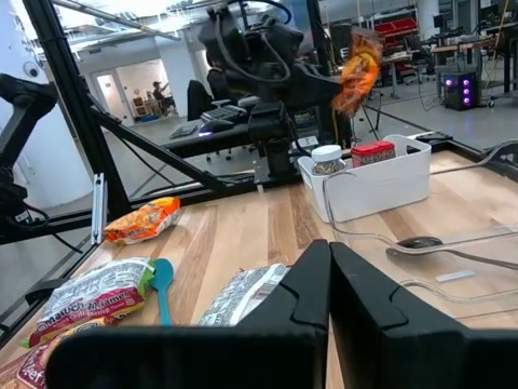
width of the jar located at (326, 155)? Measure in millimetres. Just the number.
40
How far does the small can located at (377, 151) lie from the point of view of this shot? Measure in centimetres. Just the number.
58.4
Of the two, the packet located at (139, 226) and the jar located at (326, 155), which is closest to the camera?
jar
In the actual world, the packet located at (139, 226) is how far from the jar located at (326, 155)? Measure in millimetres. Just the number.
352
